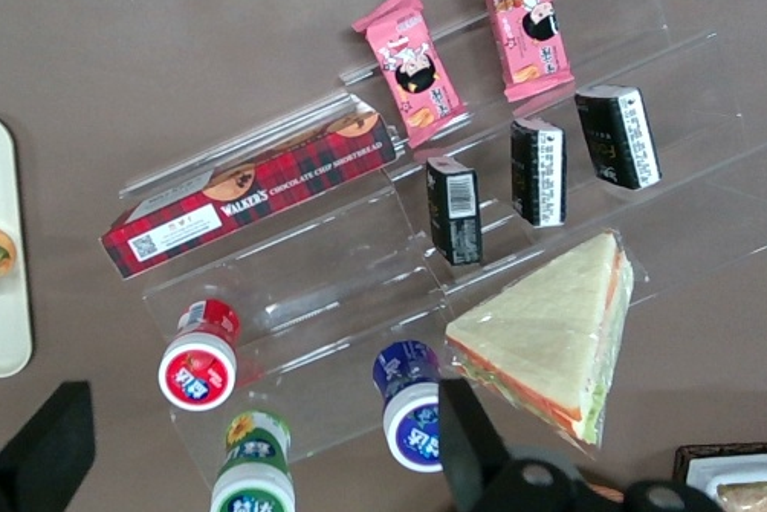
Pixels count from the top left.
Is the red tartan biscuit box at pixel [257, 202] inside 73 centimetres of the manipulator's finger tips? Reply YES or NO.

YES.

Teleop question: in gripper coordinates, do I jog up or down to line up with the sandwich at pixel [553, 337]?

Down.

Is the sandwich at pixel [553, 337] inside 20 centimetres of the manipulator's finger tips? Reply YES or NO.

NO.

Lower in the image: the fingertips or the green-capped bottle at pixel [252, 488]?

The green-capped bottle at pixel [252, 488].

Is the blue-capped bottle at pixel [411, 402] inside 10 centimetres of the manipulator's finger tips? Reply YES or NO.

NO.

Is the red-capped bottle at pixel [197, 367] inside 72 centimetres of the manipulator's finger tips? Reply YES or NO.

YES.

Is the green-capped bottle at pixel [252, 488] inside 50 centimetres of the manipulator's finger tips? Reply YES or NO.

YES.

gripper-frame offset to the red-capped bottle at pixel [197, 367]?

7.0 centimetres to the left, 11.3 centimetres down, 25.4 centimetres forward.

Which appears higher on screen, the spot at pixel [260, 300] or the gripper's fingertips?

The spot at pixel [260, 300].

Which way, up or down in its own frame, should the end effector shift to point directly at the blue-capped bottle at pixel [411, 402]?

Down.

